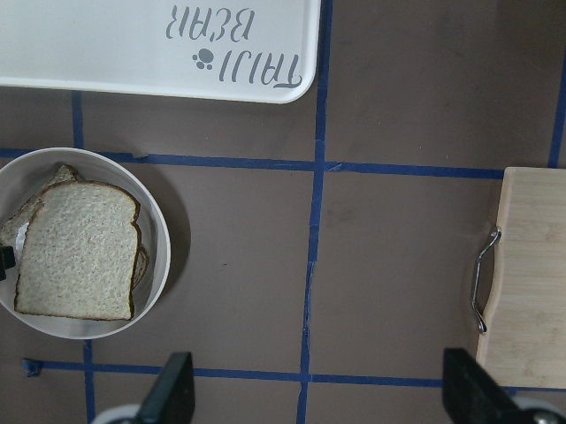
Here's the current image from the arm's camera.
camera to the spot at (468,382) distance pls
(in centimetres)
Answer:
Looks like 12.5 centimetres.
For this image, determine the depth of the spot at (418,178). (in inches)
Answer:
Roughly 16.5 inches from the viewpoint.
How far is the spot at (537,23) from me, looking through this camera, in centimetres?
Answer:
Around 38.9 centimetres.
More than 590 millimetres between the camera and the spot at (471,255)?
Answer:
nope
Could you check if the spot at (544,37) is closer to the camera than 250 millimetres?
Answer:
nope
